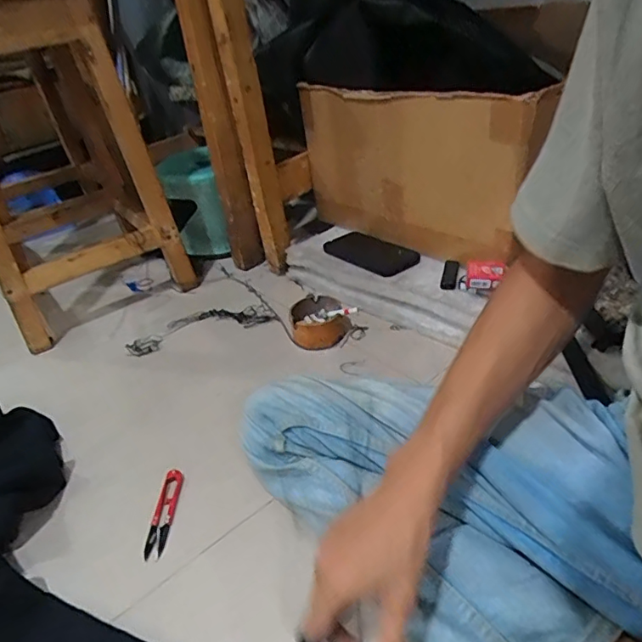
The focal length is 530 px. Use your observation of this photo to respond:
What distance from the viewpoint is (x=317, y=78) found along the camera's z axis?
848 millimetres

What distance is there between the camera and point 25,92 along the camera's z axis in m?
1.46

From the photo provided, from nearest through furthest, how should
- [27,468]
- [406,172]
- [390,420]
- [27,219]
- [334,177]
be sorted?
[390,420] → [27,468] → [406,172] → [334,177] → [27,219]

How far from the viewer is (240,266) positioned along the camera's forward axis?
102.8cm

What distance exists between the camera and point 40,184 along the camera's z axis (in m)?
1.37

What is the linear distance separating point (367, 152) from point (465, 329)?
0.34 meters

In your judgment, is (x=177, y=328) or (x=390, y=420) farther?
(x=177, y=328)

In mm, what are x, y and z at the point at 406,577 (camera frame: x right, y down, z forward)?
(61, 185, 378)

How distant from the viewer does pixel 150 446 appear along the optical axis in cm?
67.5

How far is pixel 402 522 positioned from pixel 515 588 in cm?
11.2

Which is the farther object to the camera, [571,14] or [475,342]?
[571,14]

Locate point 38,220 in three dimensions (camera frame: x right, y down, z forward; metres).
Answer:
(-0.574, -0.204, 1.067)

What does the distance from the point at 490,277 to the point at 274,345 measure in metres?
0.34

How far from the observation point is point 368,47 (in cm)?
77.1

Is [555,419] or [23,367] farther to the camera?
[23,367]

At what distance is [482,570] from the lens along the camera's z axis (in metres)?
0.42

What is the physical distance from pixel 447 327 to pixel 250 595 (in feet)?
1.40

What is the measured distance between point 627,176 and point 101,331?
834 mm

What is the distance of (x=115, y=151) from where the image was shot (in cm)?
107.0

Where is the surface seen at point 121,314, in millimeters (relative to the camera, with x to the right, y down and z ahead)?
(-361, -11, 948)

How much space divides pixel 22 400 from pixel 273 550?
458 millimetres

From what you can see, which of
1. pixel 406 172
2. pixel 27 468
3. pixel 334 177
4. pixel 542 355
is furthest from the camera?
pixel 334 177

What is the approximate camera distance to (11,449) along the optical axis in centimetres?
65.6
